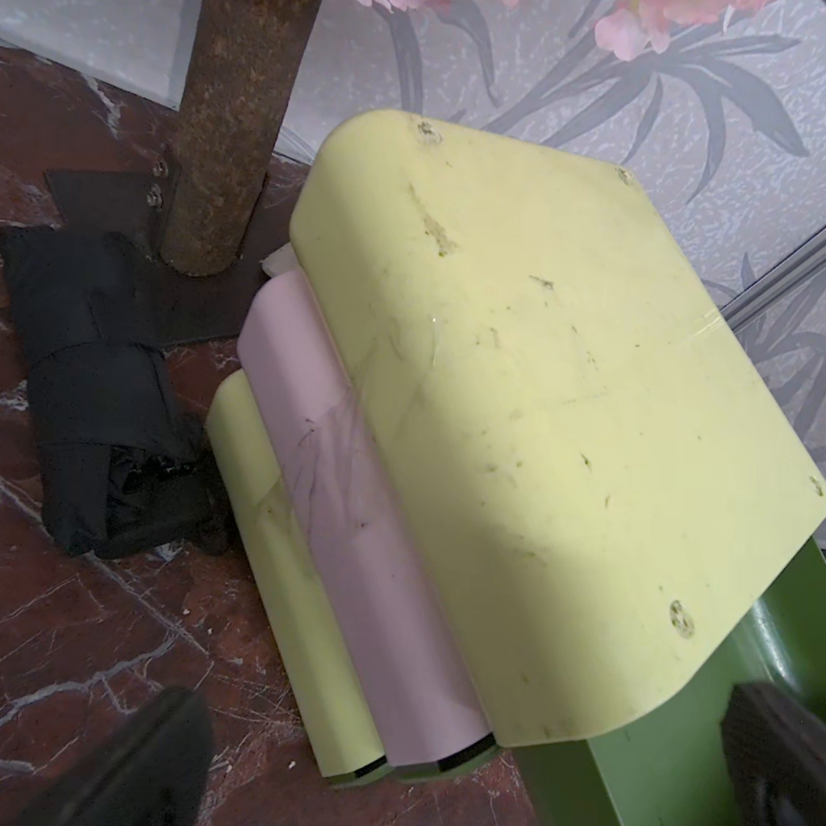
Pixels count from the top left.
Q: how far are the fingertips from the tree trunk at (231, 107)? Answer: 309mm
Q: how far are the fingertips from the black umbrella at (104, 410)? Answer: 248mm
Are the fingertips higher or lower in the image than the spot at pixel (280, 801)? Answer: higher
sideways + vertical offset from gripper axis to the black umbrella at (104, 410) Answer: left: 176mm; down: 33mm
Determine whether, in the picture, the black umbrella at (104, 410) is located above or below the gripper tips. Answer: above
